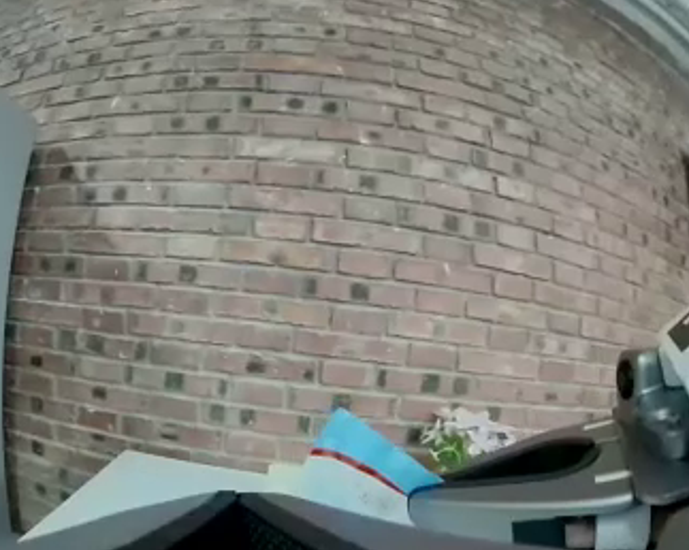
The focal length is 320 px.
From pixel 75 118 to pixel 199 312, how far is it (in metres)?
0.590

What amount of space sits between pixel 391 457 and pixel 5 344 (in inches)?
33.83

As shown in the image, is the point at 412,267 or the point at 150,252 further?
the point at 412,267

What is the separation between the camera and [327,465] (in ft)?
0.501

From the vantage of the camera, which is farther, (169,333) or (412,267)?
(412,267)

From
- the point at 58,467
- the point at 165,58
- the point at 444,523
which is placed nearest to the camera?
the point at 444,523

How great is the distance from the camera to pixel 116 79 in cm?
62.3

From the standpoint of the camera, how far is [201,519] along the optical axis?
63mm

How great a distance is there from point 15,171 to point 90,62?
379mm

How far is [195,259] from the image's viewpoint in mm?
606

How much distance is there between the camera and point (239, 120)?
67.1 centimetres

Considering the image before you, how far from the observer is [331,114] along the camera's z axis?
0.718 meters

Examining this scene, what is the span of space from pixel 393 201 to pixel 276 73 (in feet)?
1.292

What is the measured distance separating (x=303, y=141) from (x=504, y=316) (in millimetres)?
578

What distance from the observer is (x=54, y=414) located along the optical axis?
18.61 inches

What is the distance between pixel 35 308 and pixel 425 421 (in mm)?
918

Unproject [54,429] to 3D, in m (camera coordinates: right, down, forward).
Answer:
(-0.634, 0.337, 0.466)

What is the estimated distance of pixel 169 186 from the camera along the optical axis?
615 millimetres

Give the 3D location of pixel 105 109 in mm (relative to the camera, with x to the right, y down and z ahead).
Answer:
(-524, -431, 607)

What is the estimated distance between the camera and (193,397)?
1.848ft

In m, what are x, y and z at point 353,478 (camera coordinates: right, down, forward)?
(0.010, 0.103, 0.149)

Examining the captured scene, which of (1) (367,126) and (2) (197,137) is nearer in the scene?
(2) (197,137)

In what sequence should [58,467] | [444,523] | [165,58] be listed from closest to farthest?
[444,523]
[58,467]
[165,58]
